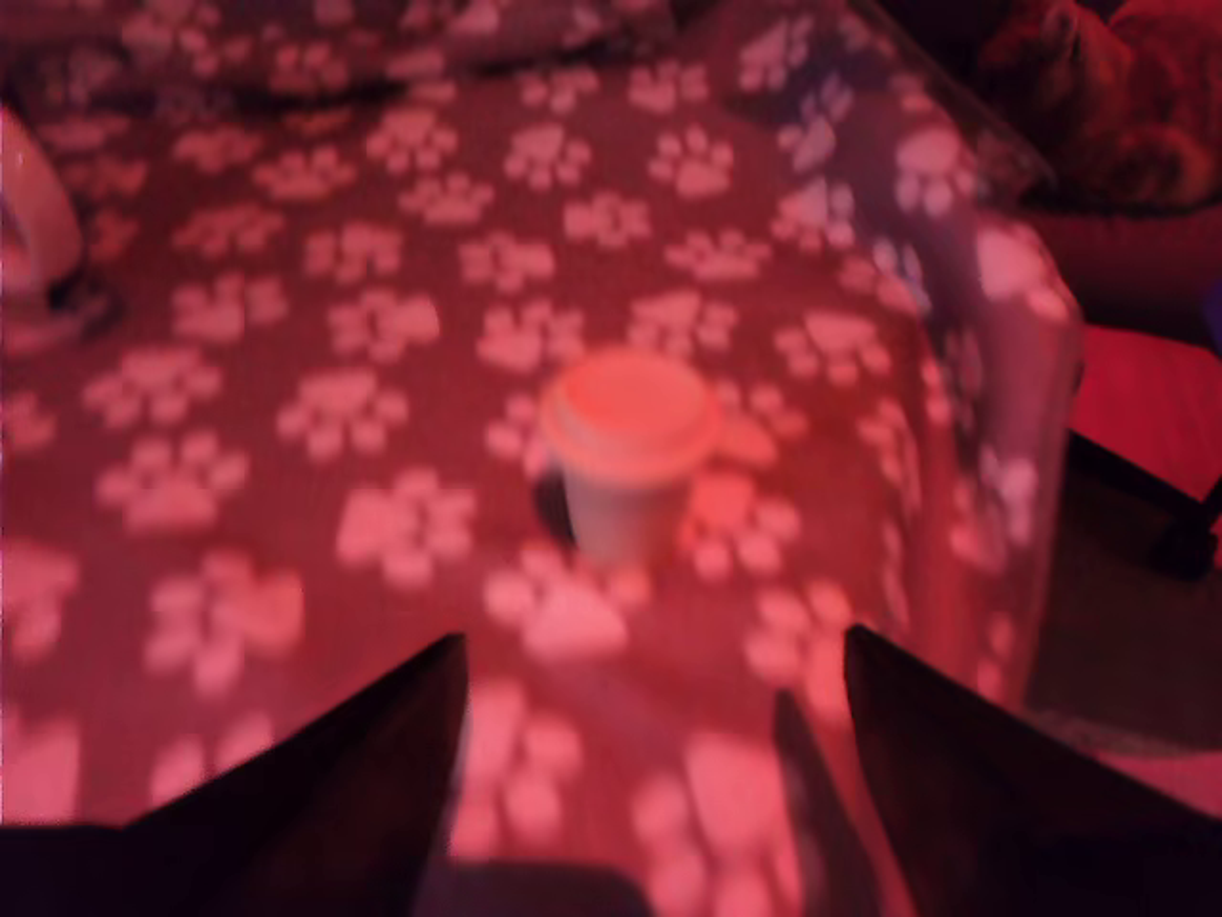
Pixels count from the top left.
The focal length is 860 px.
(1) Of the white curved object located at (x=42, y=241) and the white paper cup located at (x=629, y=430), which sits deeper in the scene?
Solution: the white curved object
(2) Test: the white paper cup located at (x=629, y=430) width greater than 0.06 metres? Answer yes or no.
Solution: no
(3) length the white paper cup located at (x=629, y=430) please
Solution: ~0.045 metres
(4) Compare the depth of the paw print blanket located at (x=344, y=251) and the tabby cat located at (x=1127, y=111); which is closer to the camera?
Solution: the paw print blanket
